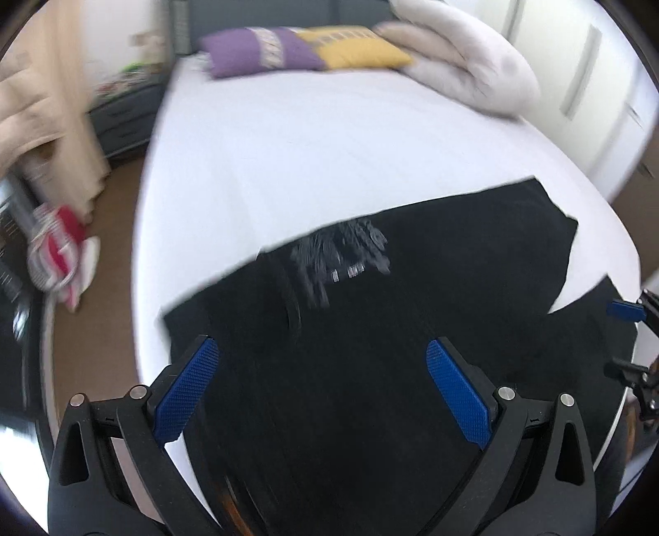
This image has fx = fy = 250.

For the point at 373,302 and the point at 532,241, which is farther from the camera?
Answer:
It's the point at 532,241.
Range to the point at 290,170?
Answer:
The point at 290,170 sits about 0.288 metres away.
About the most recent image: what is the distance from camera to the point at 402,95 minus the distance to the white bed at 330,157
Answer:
About 0.239 metres further away.
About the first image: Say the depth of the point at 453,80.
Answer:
It's 0.620 metres away.
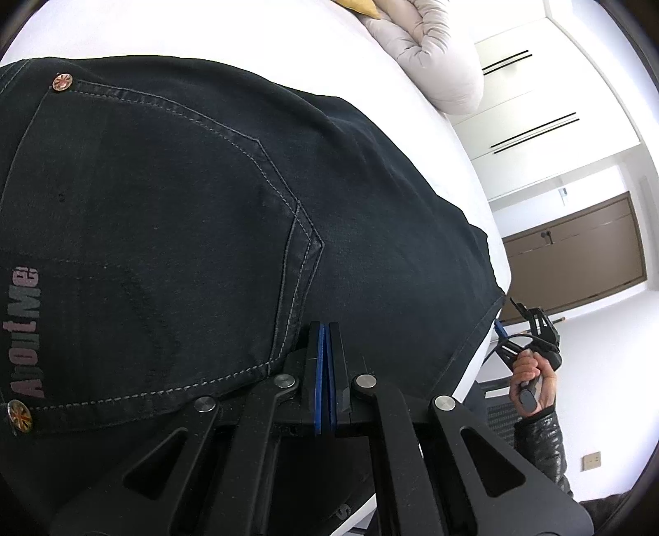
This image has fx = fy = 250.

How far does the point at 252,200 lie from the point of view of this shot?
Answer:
That's 0.137 metres.
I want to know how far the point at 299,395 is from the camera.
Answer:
That's 0.084 metres.
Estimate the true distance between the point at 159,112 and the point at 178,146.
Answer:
It's about 0.026 metres.
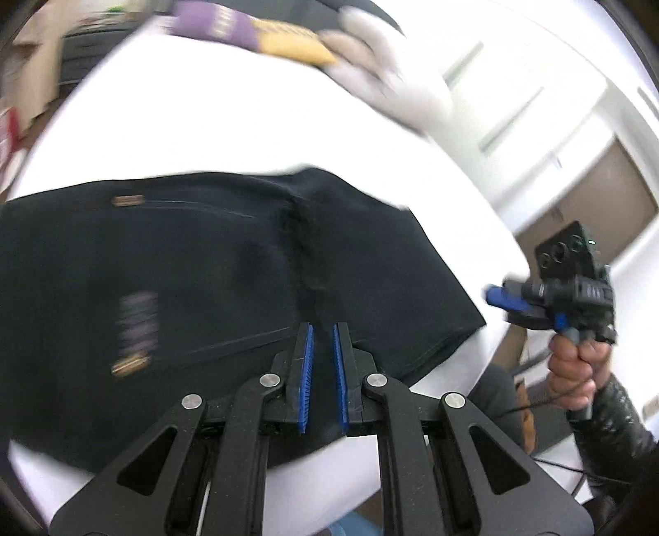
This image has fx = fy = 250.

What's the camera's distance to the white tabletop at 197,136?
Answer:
0.289 metres, roughly.
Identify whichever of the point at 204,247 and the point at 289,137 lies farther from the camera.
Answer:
The point at 289,137 is the more distant one.
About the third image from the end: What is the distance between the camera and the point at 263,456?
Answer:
I'd say 0.133 metres.
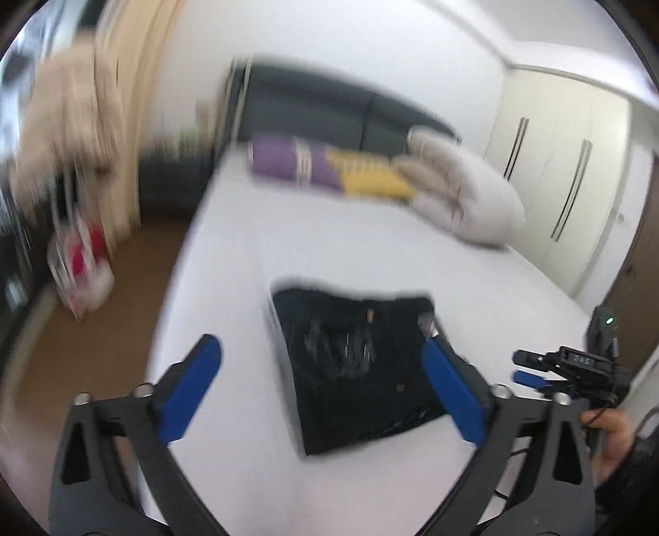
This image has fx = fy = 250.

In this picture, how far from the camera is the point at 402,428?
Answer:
0.238 metres from the camera.
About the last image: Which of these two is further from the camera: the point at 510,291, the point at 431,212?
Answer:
That would be the point at 431,212.
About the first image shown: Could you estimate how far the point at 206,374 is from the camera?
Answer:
It's 0.094 metres away.
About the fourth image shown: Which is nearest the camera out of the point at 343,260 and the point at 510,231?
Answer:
Should be the point at 343,260.
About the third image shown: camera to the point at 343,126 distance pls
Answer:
0.611 metres, roughly.
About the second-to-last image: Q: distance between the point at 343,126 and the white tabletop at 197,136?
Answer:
About 0.446 metres, straight-line.
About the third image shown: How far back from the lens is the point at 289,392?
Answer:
The camera is 0.075 metres from the point at 289,392.
